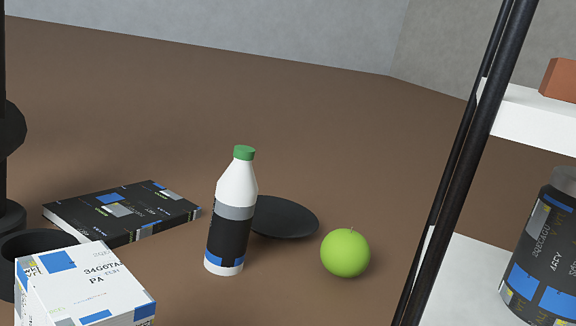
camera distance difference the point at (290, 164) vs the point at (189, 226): 17 in
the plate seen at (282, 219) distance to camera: 34 in
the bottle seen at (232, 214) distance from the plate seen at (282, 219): 10 in
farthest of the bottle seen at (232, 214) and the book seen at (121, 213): the book
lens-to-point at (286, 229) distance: 32 in
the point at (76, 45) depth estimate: 91 in
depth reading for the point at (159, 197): 31 in
